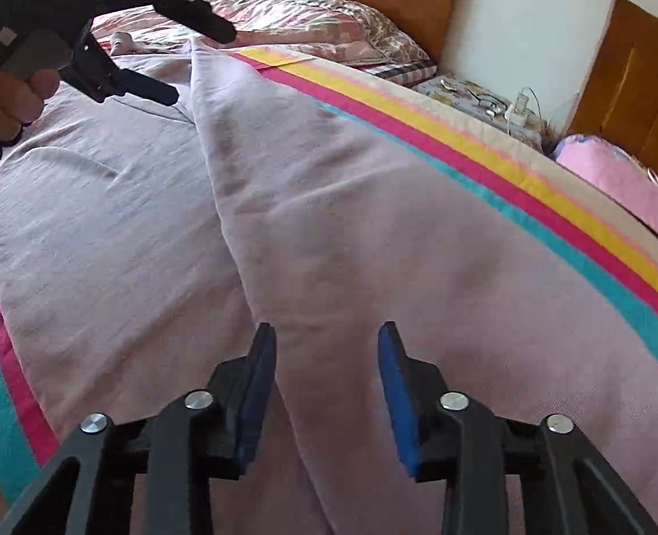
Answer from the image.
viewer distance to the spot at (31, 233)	18.8 centimeters
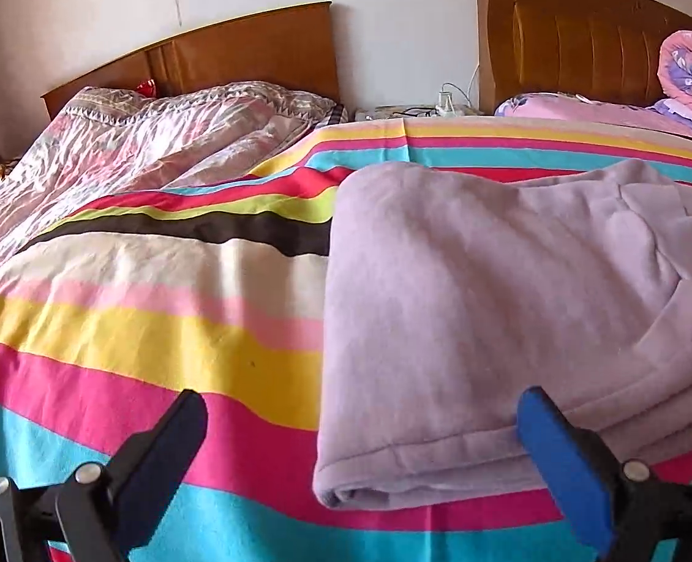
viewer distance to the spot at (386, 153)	40.6 centimeters
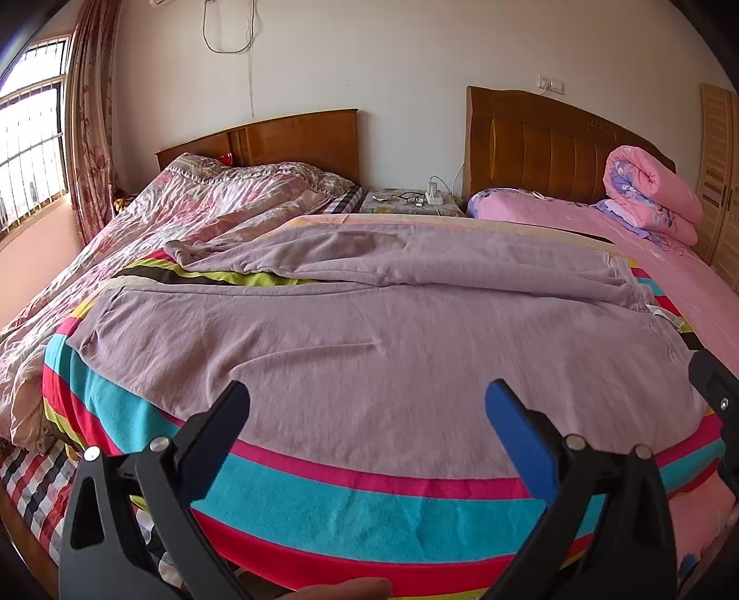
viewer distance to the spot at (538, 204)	107.8 centimeters
